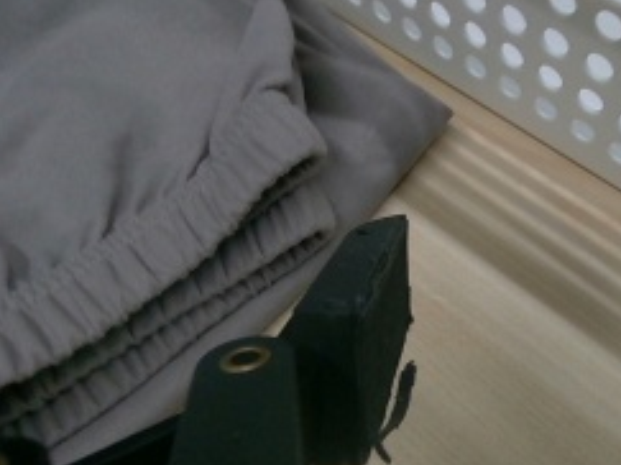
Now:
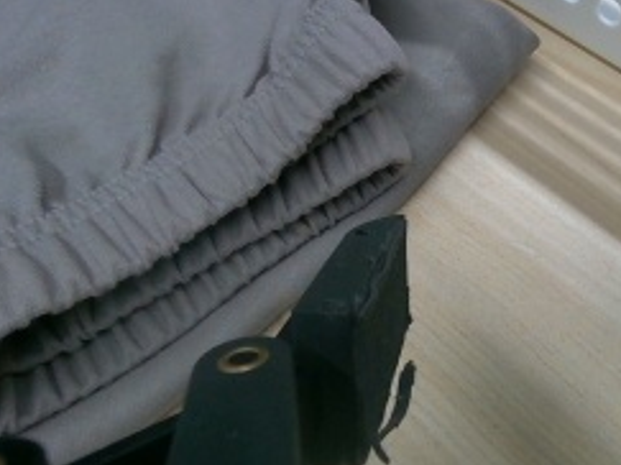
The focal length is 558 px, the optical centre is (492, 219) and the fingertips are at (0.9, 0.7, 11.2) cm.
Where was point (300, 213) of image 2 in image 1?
[238, 278]
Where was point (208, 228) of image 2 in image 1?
[155, 298]
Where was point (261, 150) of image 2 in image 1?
[199, 228]
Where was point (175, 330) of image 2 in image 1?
[129, 386]
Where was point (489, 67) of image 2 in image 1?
[406, 138]
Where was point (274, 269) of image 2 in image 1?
[218, 327]
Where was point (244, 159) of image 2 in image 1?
[184, 237]
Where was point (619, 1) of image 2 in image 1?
[516, 80]
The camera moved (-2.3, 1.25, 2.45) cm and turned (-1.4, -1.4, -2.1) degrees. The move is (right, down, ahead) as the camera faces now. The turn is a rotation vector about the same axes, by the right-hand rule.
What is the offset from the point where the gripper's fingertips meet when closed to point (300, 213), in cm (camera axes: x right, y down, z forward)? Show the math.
In image 1: (238, 278)
Lens distortion: small
Without the rotation = (238, 278) rotated by (1.4, 1.4, 2.1) degrees = (253, 255)
Parallax in x = 253 - 300 = -47 px
Pixels from centre = 253 - 492 = -239 px
Depth = (focal length * move right - pixels from centre * move ahead) / parallax = (558 * (-2.3) - (-239) * 2.45) / (-47) = (-1283.4 - (-585.55)) / (-47) = -697.85 / (-47) = 14.8 cm
Right of the camera = (x - centre x) * depth / focal length = (300 - 492) * 14.8 / 558 = -5.1 cm
Down from the camera = (y - centre y) * depth / focal length = (213 - 219) * 14.8 / 558 = -0.2 cm
Offset = (right, down, depth) - fingertips = (-5.1, -0.2, 14.8) - (0.9, 0.7, 11.2) = (-6.0, -0.9, 3.6) cm
Is that point where the fingertips would close? no
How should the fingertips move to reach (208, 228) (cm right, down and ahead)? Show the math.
In image 1: (155, 298)
Lens distortion: small
Without the rotation = (155, 298) rotated by (1.4, 1.4, 2.1) degrees = (172, 271)
Parallax in y = 271 - 228 = 43 px
Pixels from centre = 271 - 219 = 52 px
Depth = (focal length * move down - pixels from centre * move ahead) / parallax = (558 * 1.25 - 52 * 2.45) / 43 = (697.5 - 127.4) / 43 = 570.1 / 43 = 13.3 cm
Right of the camera = (x - centre x) * depth / focal length = (208 - 492) * 13.3 / 558 = -6.8 cm
Down from the camera = (y - centre y) * depth / focal length = (228 - 219) * 13.3 / 558 = 0.2 cm
Offset = (right, down, depth) - fingertips = (-6.8, 0.2, 13.3) - (0.9, 0.7, 11.2) = (-7.7, -0.5, 2.1) cm
Is that point where the fingertips would close? no
